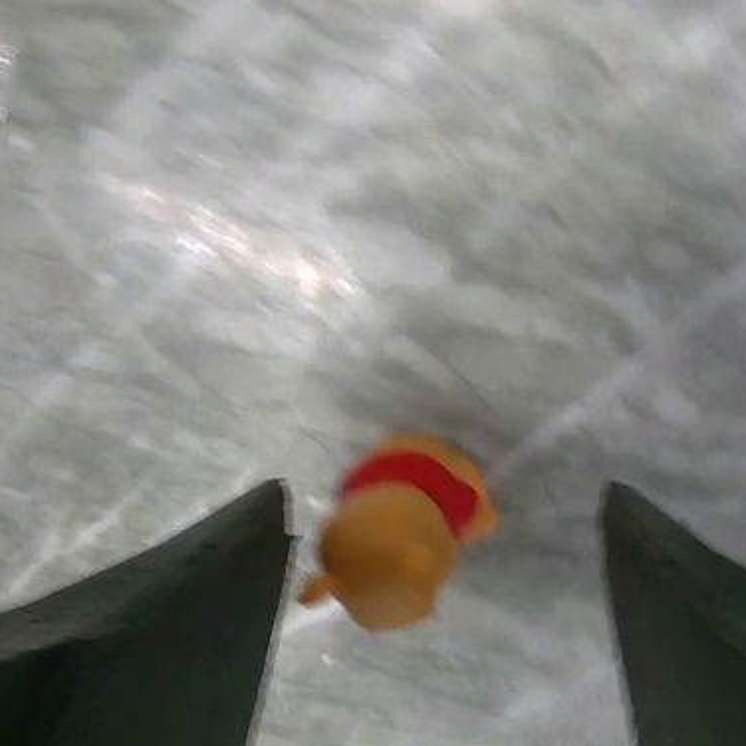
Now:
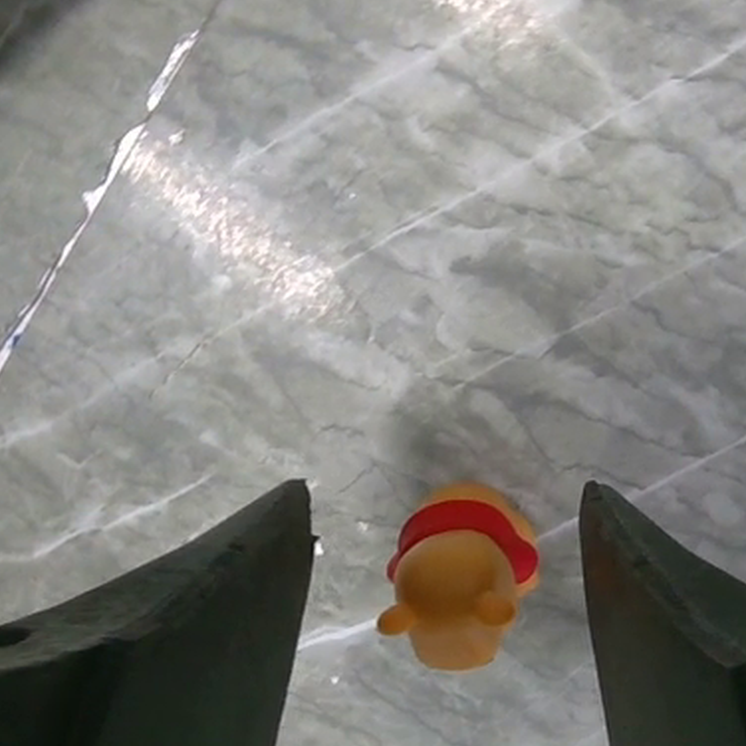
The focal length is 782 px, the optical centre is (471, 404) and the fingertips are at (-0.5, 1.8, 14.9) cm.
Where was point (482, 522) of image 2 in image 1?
[408, 472]
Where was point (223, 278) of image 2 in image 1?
[106, 277]
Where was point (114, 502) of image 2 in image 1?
[68, 524]
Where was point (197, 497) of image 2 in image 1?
[143, 502]
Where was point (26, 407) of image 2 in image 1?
out of view
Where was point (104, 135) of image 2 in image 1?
out of view
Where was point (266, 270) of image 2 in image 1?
[146, 259]
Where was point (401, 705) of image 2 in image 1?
[398, 673]
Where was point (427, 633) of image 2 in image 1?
[355, 595]
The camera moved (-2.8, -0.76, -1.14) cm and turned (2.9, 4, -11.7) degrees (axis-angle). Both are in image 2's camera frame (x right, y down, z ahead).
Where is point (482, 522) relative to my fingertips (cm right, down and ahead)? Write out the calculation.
Match in image 1: (408, 472)
Lens distortion: small
With the camera's turn undone = (408, 472) rotated by (-2.9, -4, 11.7) degrees = (336, 493)
Shift in x = 336 - 482 = -146 px
Pixels from centre = 336 - 471 = -135 px
Depth = (focal length * move right - pixels from centre * move ahead) / shift = (782 * (-2.8) - (-135) * (-1.14)) / (-146) = (-2189.6 - 153.9) / (-146) = -2343.5 / (-146) = 16.1 cm
Right of the camera = (x - centre x) * depth / focal length = (482 - 471) * 16.1 / 782 = 0.2 cm
Down from the camera = (y - centre y) * depth / focal length = (522 - 404) * 16.1 / 782 = 2.4 cm
From the fingertips = (right, down, depth) - fingertips = (0.2, 2.4, 16.1) - (-0.5, 1.8, 14.9) = (0.7, 0.6, 1.2) cm
Is that point where the fingertips would close? maybe
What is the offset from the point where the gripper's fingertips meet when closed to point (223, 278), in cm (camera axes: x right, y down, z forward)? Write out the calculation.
Match in image 1: (106, 277)
Lens distortion: small
With the camera's turn undone = (106, 277) rotated by (-2.9, -4, 11.7) degrees = (72, 235)
Shift in x = 72 - 223 = -151 px
Pixels from centre = 72 - 471 = -399 px
Depth = (focal length * move right - pixels from centre * move ahead) / shift = (782 * (-2.8) - (-399) * (-1.14)) / (-151) = (-2189.6 - 454.86) / (-151) = -2644.46 / (-151) = 17.5 cm
Right of the camera = (x - centre x) * depth / focal length = (223 - 471) * 17.5 / 782 = -5.5 cm
Down from the camera = (y - centre y) * depth / focal length = (278 - 404) * 17.5 / 782 = -2.8 cm
From the fingertips = (right, down, depth) - fingertips = (-5.5, -2.8, 17.5) - (-0.5, 1.8, 14.9) = (-5.0, -4.6, 2.6) cm
Is that point where the fingertips would close? no
